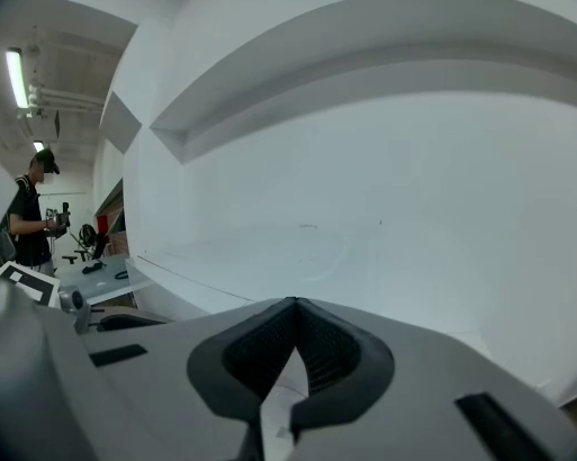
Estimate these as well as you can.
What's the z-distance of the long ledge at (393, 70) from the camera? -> Estimated at 9.7 in.
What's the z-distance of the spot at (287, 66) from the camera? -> Estimated at 13.3 in.
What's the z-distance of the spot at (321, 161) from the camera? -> Estimated at 14.8 in.
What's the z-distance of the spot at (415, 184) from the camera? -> Estimated at 11.3 in.
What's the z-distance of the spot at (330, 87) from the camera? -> Estimated at 12.9 in.
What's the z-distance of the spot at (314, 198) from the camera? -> Estimated at 15.8 in.
